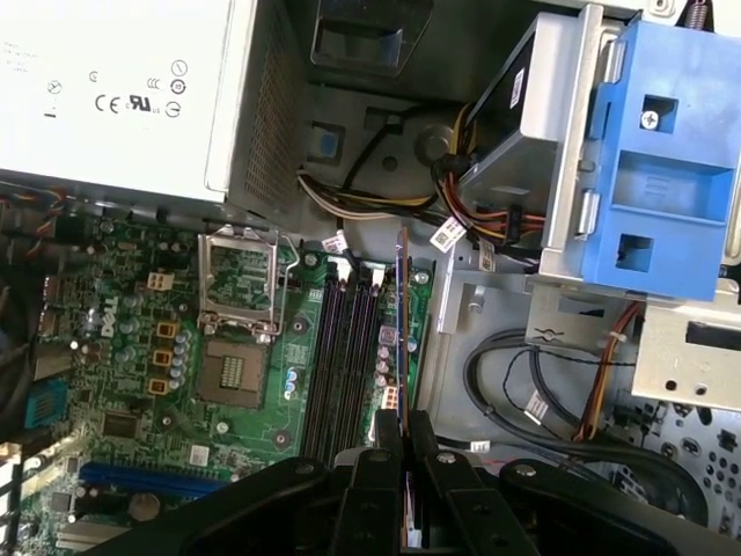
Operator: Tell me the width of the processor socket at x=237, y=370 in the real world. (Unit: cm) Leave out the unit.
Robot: 4.0
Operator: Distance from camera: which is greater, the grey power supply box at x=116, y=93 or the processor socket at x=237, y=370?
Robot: processor socket
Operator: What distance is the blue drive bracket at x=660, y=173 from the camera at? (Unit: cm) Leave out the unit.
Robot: 14.6
